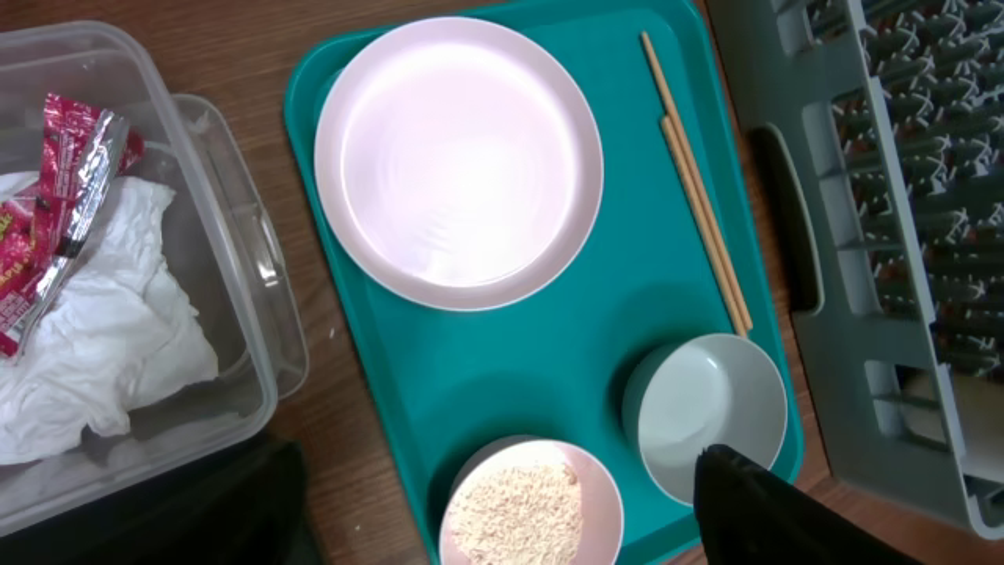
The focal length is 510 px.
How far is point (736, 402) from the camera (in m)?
0.391
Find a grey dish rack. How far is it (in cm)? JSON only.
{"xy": [866, 77], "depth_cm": 30.6}
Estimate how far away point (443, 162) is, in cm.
34.1
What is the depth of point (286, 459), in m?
0.087
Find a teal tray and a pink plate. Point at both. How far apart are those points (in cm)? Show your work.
Teal tray: at (518, 369), depth ≈ 36.1 cm
Pink plate: at (458, 154), depth ≈ 34.3 cm
Difference in the image plane ≈ 15.3 cm
Depth difference = 36.1 - 34.3 = 1.8 cm
Total distance = sqrt(difference in the image plane^2 + depth difference^2) = sqrt(15.3^2 + 1.8^2) = 15.4 cm
